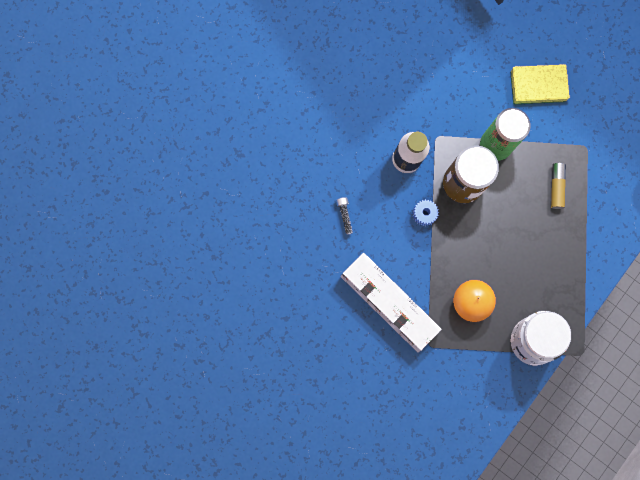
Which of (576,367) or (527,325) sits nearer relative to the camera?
(527,325)

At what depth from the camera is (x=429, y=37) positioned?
242.3 centimetres

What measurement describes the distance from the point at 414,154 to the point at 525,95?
9.20 inches

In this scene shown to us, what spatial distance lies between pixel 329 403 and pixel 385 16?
623 mm

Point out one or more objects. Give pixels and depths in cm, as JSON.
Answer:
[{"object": "can", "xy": [470, 174], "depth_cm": 226.2}, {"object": "gear", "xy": [421, 216], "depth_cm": 234.7}]

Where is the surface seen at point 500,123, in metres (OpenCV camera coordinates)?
(0.270, -0.174, 2.267)

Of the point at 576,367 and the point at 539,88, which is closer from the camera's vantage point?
the point at 539,88

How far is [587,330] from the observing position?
3.239 m

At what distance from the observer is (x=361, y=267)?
2.314 m

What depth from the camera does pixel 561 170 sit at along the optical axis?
93.69 inches

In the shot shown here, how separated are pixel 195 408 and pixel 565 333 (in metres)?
0.567

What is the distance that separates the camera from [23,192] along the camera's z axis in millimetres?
2328

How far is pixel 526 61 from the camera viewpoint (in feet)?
7.971

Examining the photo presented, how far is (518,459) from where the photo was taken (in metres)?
3.180

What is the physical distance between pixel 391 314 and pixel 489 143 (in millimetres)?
304

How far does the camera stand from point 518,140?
2.268 metres

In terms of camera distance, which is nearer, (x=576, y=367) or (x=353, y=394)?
(x=353, y=394)

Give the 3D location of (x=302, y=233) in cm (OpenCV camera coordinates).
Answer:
(-2.7, -1.0, 235.2)
